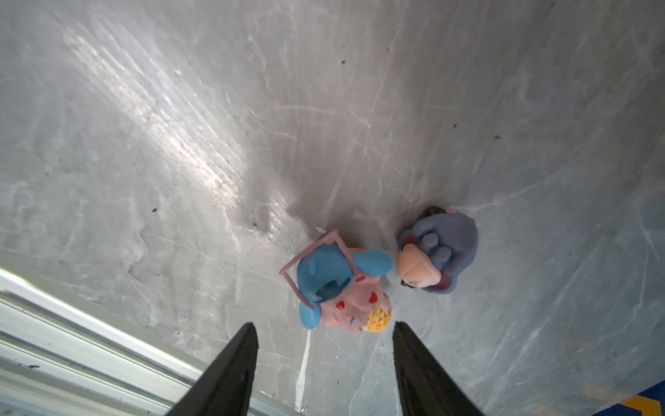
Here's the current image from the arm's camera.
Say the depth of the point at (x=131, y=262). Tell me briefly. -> Approximately 120 millimetres.
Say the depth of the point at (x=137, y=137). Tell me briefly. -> Approximately 96 millimetres.
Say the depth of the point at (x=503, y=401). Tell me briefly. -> Approximately 260 millimetres.
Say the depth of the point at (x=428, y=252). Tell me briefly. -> Approximately 118 millimetres.
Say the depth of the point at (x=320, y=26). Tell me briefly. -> Approximately 88 millimetres.
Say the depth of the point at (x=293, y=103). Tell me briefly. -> Approximately 98 millimetres.
